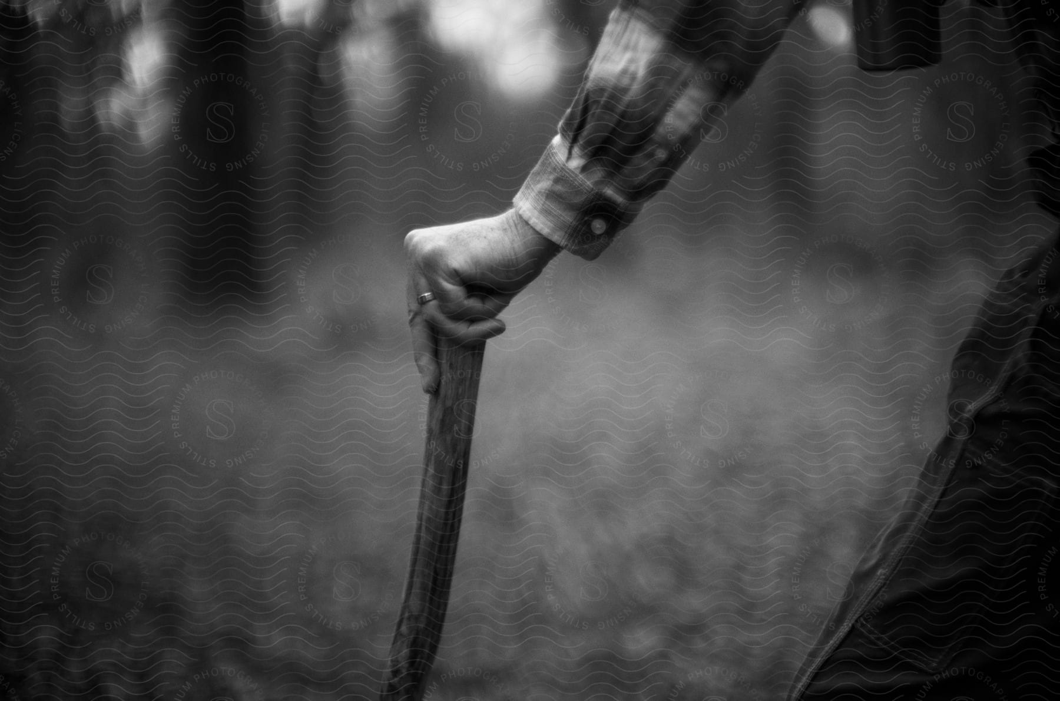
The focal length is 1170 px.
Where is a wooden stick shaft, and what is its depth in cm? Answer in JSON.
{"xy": [437, 520], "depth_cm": 91.2}
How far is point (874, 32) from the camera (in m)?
1.067
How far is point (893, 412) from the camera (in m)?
1.119
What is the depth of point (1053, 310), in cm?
102.7
